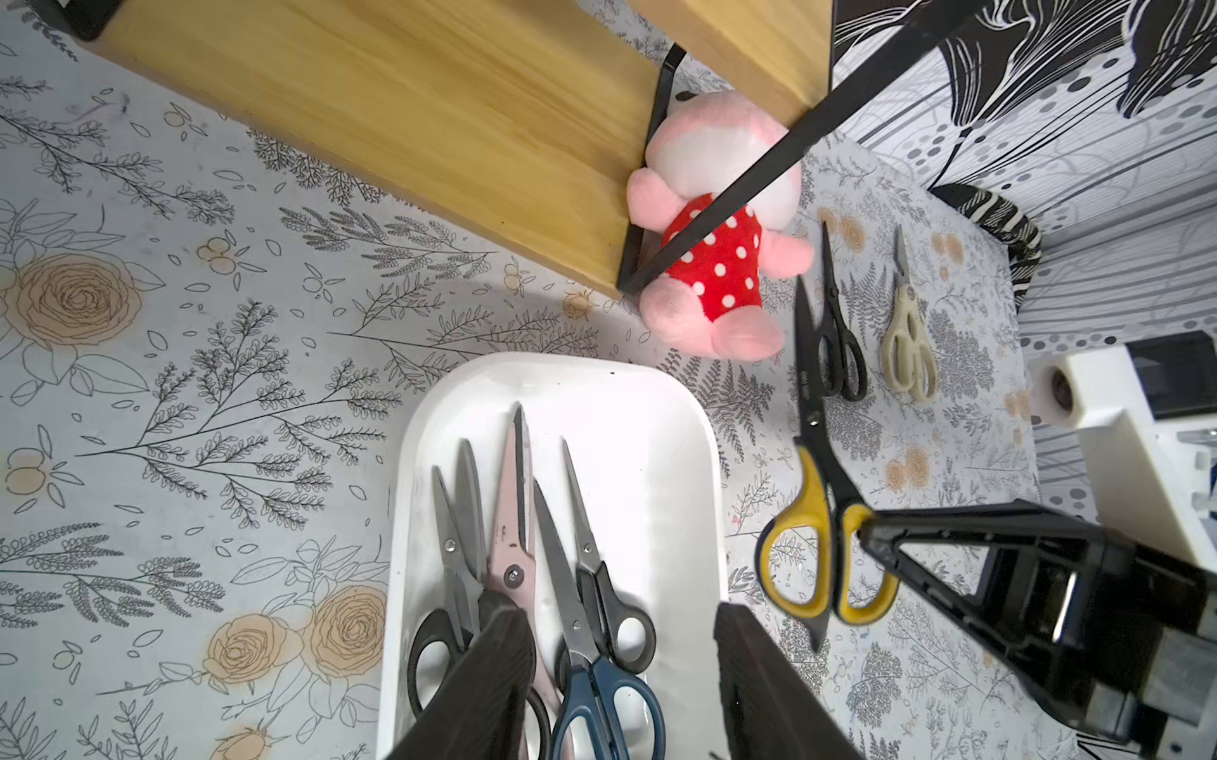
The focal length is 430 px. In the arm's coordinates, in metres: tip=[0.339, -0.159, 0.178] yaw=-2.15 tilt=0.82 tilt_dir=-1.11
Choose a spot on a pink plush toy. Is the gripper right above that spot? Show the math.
Pink plush toy: at (711, 264)
Going straight down, the gripper lands at: (477, 541)
Offset right in the picture: about 0.127 m
Offset up in the picture: about 0.157 m
Picture right, in the arm's axes = (cos(yaw), sin(yaw)) = (cos(-2.15), sin(-2.15)) = (-0.547, -0.837)
Picture up, in the arm's axes = (-sin(yaw), cos(yaw)) = (0.837, -0.547)
Move = offset right * picture right + offset up * picture up = 0.127 * (-0.547, -0.837) + 0.157 * (0.837, -0.547) = (0.062, -0.192) m
New position = tip + move = (0.339, -0.159) + (0.062, -0.192) = (0.401, -0.351) m
Distance to move = sqrt(0.062^2 + (-0.192)^2) = 0.202 m
Lined up (within 0.02 m)? 0.202 >= 0.02, so no
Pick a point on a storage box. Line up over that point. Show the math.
Storage box: at (632, 421)
Going straight down, the gripper lands at: (477, 541)
Offset right in the picture: about 0.094 m
Offset up in the picture: about 0.065 m
Picture right, in the arm's axes = (cos(yaw), sin(yaw)) = (cos(-2.15), sin(-2.15)) = (-0.547, -0.837)
Picture up, in the arm's axes = (-sin(yaw), cos(yaw)) = (0.837, -0.547)
Move = offset right * picture right + offset up * picture up = 0.094 * (-0.547, -0.837) + 0.065 * (0.837, -0.547) = (0.003, -0.114) m
New position = tip + move = (0.339, -0.159) + (0.003, -0.114) = (0.342, -0.273) m
Distance to move = sqrt(0.003^2 + (-0.114)^2) = 0.114 m
Lined up to begin with (within 0.02 m)? 0.114 >= 0.02, so no
